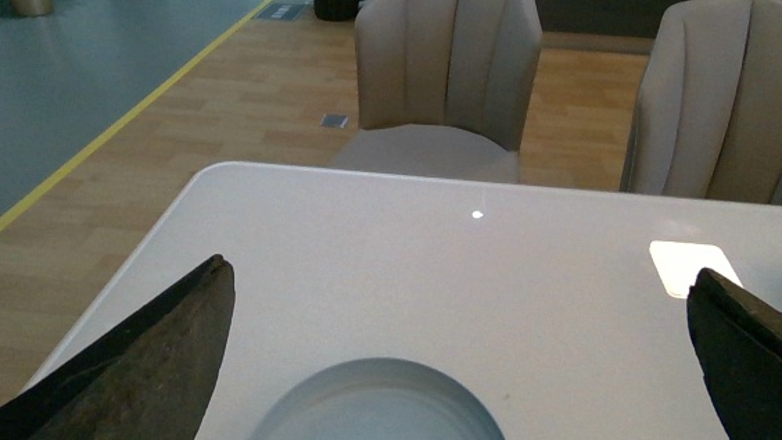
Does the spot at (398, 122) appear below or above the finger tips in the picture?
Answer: above
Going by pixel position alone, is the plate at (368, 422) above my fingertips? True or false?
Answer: false
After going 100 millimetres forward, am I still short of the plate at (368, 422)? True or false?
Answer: true
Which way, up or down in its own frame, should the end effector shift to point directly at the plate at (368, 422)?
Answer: down
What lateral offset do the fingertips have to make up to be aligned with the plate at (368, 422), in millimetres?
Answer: left 41 millimetres
